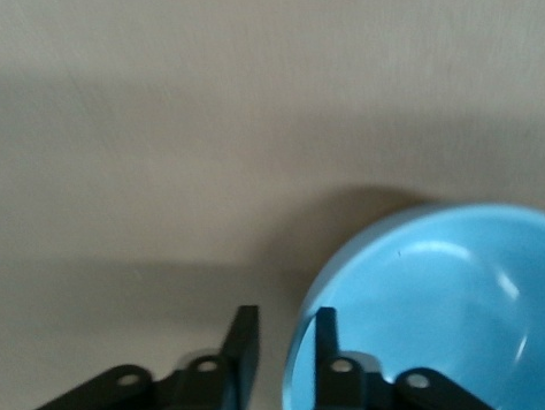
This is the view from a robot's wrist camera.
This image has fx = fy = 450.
how far from the blue bowl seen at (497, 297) are the gripper tips right now

10.0 cm.

